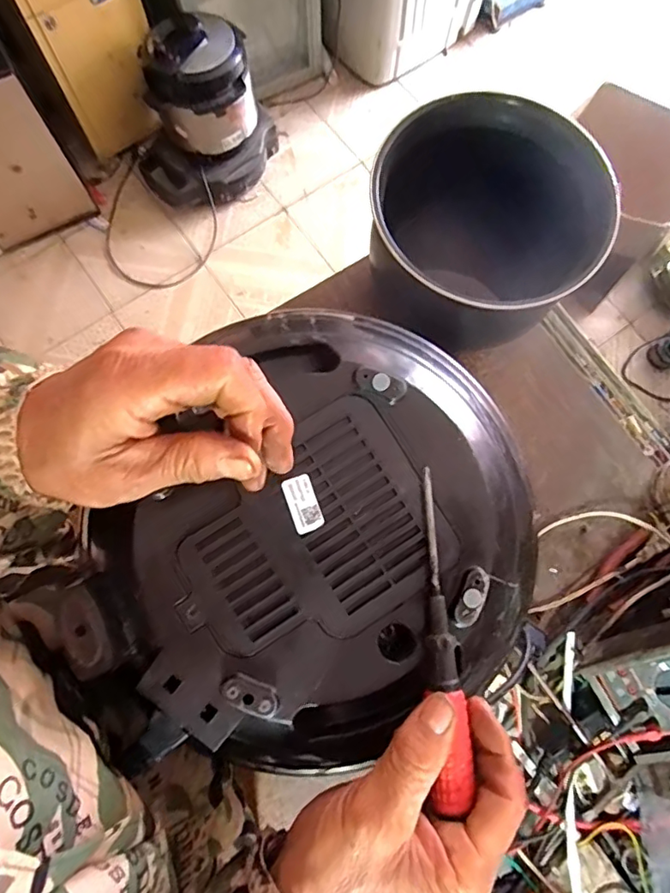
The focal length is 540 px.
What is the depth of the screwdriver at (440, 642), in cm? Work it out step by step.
Edges: (429, 468), (436, 816)
True span across the view: about 18.6 cm
Apparent span = sqrt((436 - 429)^2 + (816 - 468)^2) = 348 px
Distance = focal length * true span / apparent span = 540 * 18.6 / 348 = 28.9 cm
